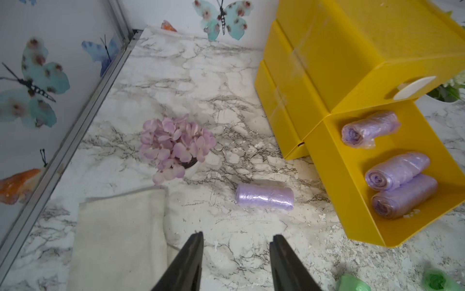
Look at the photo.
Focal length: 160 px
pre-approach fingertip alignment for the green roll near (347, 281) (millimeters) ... right: 177, down: 201
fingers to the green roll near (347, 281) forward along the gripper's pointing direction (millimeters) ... 77
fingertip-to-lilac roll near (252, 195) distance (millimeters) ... 186
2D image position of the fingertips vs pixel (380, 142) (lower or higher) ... lower
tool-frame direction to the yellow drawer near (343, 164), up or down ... down
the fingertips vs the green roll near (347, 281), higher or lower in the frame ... higher
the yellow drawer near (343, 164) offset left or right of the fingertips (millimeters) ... right: 142
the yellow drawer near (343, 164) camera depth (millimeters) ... 213
